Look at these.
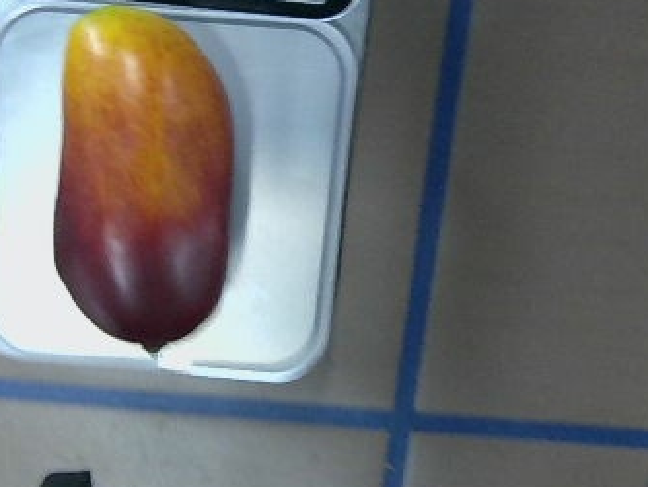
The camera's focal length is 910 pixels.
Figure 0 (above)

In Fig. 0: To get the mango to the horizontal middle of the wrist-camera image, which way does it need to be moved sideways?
right
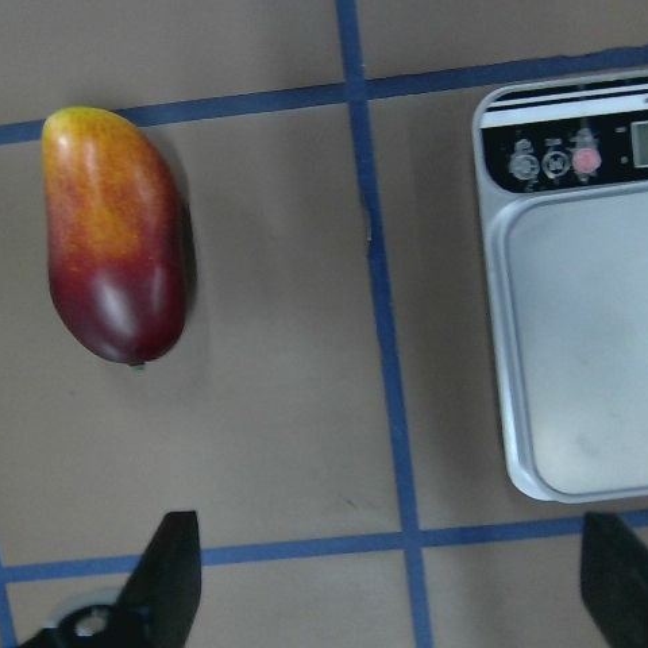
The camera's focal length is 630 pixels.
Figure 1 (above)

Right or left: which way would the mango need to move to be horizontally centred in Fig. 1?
right
